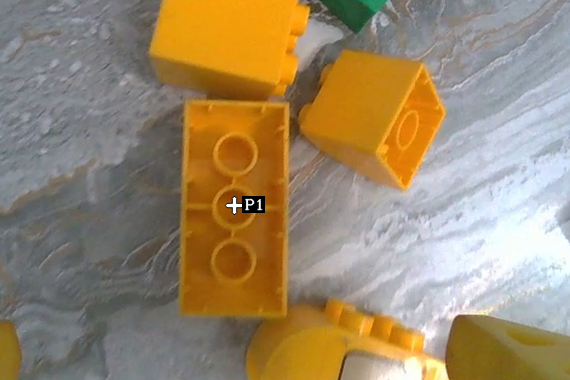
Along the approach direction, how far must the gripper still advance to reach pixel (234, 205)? roughly 5.8 cm
